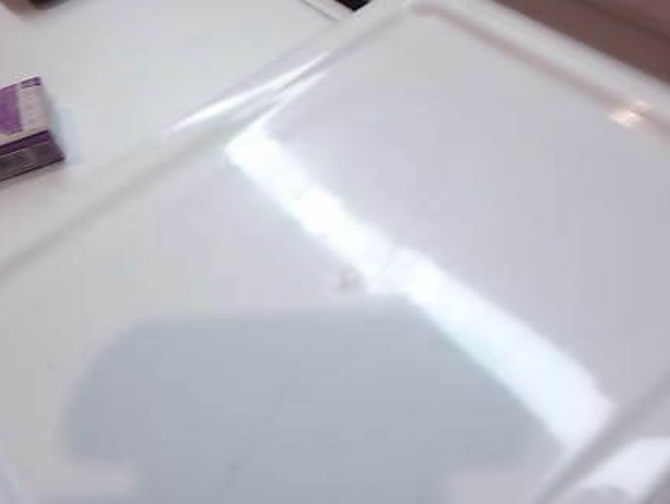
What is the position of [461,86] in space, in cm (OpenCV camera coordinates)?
(2.9, -3.9, 17.1)

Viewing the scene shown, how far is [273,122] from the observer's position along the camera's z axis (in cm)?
17.2

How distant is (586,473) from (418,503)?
1.04 inches

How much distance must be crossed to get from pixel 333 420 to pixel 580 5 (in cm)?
39.8

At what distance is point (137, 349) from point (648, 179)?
0.106 m

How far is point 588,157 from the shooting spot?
0.153 m

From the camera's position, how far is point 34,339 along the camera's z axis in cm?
14.1

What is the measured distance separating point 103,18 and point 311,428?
466 mm

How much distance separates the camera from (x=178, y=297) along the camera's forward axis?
0.472ft

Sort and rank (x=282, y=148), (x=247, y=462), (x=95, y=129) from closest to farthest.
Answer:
(x=247, y=462) → (x=282, y=148) → (x=95, y=129)

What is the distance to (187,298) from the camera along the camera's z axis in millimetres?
143

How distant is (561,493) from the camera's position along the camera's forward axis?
0.112 meters

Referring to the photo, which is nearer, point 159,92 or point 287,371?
point 287,371

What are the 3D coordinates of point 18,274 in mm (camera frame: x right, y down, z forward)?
(-68, 5, 151)

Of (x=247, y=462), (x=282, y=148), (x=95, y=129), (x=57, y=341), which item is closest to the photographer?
(x=247, y=462)

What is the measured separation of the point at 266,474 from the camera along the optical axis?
11.8 cm

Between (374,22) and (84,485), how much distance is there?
0.433ft

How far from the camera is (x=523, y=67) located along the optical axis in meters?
0.172

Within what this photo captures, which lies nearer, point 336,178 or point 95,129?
point 336,178

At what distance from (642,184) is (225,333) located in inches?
3.42

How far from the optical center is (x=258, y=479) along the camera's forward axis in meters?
0.118

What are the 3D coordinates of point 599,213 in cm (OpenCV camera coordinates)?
(5.1, -0.7, 14.3)

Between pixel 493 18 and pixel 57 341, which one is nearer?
pixel 57 341
